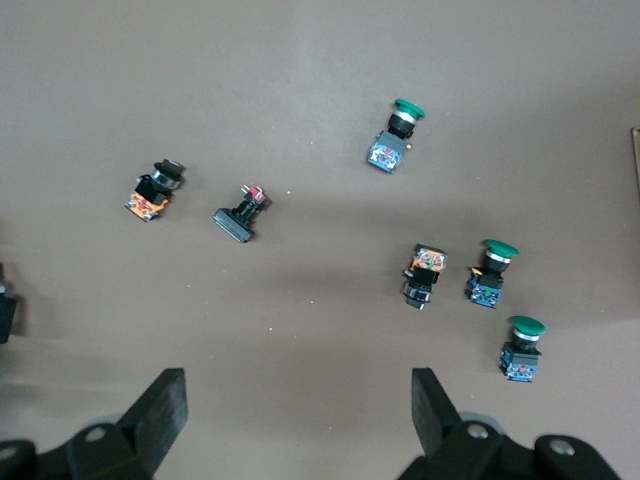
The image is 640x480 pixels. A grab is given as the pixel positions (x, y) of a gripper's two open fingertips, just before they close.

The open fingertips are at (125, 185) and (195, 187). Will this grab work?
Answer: Yes

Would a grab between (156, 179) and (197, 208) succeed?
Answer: No

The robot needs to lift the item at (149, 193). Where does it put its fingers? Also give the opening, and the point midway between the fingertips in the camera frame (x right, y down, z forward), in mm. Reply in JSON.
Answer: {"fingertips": [[139, 173], [178, 201]], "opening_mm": 59, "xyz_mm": [-202, -67, 476]}

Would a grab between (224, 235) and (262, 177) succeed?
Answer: Yes

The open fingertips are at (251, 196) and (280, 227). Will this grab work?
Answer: No

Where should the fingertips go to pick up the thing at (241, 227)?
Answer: [[231, 197], [263, 224]]

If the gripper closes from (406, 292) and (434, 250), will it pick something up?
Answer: No

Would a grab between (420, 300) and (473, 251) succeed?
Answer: No

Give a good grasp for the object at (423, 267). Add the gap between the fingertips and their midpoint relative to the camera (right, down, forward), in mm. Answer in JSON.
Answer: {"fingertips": [[396, 267], [440, 281]], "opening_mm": 59, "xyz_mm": [121, 42, 488]}

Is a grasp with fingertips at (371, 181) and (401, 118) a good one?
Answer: No

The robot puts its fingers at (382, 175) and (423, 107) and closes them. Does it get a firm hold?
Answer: Yes

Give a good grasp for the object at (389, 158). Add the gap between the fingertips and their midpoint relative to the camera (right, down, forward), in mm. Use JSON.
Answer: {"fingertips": [[373, 125], [417, 149]], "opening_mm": 59, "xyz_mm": [85, -122, 453]}

